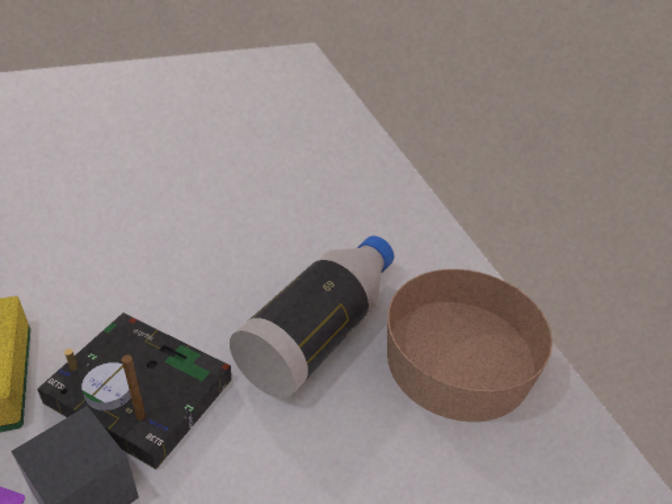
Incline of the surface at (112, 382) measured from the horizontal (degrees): 0
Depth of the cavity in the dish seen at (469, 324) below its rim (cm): 3
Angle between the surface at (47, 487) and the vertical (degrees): 90
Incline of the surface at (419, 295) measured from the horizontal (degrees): 84
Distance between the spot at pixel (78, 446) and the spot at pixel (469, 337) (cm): 29
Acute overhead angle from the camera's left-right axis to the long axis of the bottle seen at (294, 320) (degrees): 55
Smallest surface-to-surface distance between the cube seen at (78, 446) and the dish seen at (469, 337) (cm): 19
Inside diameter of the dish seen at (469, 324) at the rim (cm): 12
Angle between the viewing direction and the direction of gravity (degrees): 49
